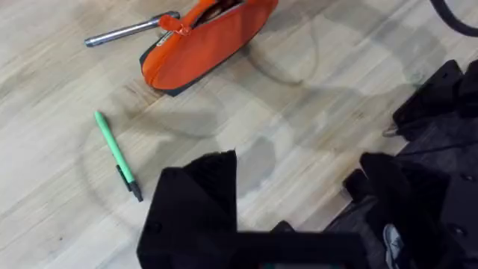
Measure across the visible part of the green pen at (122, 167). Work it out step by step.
Actual size ≈ 14.4 cm
Opposite edges: (95, 112), (139, 201)
Size in pixels = √((139 - 95)² + (201 - 112)²) = 99 px
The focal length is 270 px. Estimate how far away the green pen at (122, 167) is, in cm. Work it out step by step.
Distance from the camera = focal length · actual size / size in pixels = 270 · 14.4 / 99 = 39.3 cm
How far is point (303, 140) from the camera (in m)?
0.488
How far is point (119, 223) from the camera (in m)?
0.403
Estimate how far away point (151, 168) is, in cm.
41.6
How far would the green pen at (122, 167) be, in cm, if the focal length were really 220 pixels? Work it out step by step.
Distance from the camera = focal length · actual size / size in pixels = 220 · 14.4 / 99 = 32.0 cm
